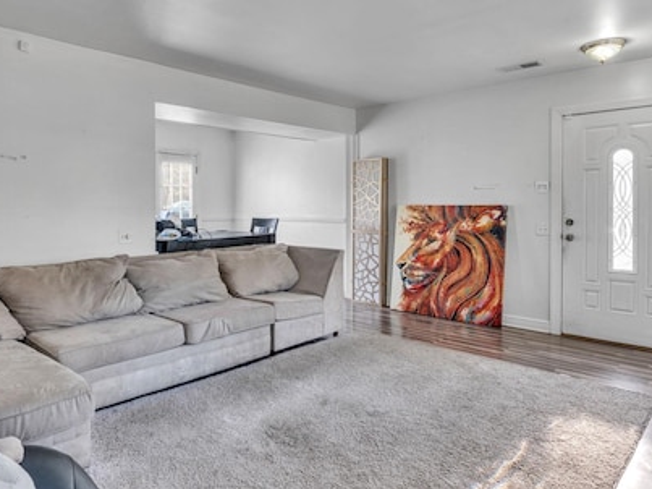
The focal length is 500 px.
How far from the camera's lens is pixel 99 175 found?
12.3ft

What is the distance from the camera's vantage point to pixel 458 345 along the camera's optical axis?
4.60 m

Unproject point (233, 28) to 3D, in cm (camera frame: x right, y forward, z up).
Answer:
(-64, 334, 150)

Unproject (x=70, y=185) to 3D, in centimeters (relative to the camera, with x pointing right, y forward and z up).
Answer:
(-195, 357, 45)

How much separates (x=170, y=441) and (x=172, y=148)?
5.79m

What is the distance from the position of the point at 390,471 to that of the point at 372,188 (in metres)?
4.15

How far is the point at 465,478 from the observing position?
2.40m

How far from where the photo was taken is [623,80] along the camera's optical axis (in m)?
4.68

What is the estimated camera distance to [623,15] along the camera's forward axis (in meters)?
3.46

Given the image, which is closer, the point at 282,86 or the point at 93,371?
the point at 93,371

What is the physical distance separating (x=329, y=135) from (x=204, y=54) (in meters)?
2.65

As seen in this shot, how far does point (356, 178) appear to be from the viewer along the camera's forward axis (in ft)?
20.8

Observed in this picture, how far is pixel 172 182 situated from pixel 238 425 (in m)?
5.56

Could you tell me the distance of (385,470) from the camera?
243 centimetres

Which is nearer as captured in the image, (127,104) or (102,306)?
(102,306)

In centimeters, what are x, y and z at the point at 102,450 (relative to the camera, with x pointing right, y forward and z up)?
(-112, 244, -103)

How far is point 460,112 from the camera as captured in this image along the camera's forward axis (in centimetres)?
558

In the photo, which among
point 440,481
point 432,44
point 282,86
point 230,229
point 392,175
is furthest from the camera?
point 230,229

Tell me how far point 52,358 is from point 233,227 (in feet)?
19.4

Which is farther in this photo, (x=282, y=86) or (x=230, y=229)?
(x=230, y=229)

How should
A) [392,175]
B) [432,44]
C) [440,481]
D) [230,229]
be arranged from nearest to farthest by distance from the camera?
[440,481]
[432,44]
[392,175]
[230,229]

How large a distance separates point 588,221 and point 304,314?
278 centimetres

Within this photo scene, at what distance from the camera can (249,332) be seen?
3.80 m
